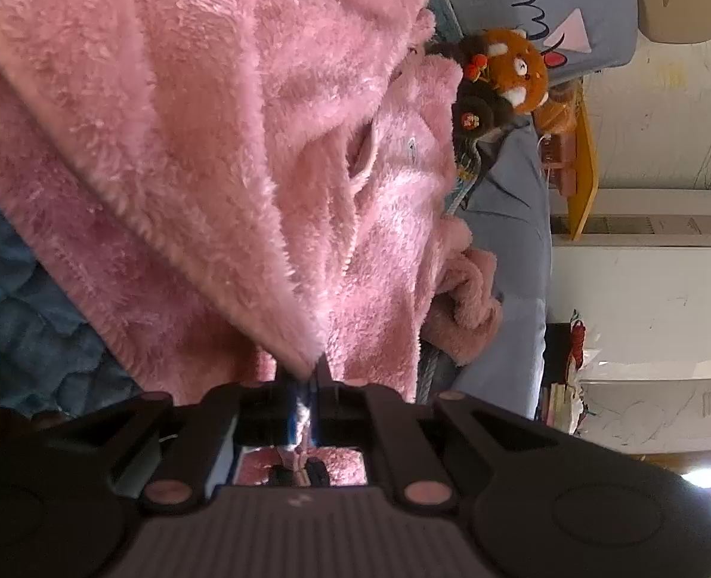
In this picture, how far from the camera is the spot at pixel (42,403) in cm?
~12.5 centimetres
I want to know how far the spot at pixel (189,456) is from the spot at pixel (155,377). [cm]
~10.6 centimetres
how far is it the spot at pixel (76,151) to the pink fleece garment at (197,103)
[cm]
~4.5 centimetres
